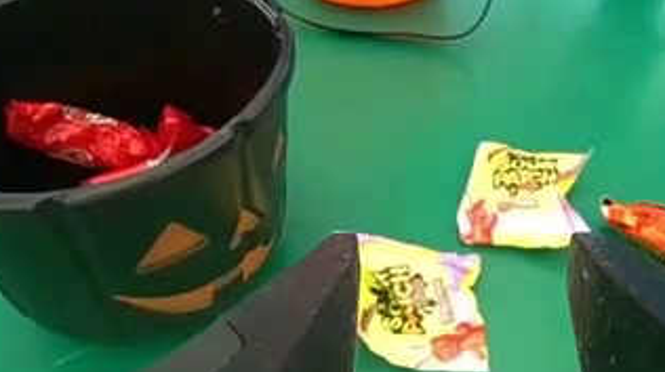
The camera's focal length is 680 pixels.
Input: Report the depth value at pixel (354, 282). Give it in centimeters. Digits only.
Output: 9.8
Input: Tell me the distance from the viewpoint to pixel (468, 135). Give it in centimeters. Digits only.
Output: 44.6
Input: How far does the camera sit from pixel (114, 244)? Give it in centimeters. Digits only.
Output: 26.1
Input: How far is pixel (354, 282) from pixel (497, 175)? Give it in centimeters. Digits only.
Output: 31.7
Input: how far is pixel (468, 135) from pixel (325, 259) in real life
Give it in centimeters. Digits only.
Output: 36.6
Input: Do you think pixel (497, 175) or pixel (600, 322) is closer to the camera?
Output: pixel (600, 322)
